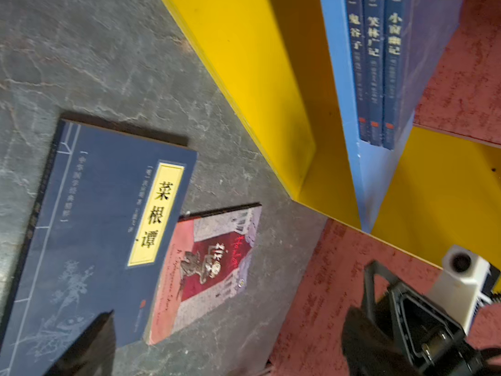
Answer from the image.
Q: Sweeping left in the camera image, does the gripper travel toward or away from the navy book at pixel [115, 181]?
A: toward
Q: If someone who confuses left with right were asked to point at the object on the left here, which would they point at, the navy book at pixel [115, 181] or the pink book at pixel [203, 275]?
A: the pink book
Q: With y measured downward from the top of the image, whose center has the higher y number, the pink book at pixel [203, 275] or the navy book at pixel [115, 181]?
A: the pink book
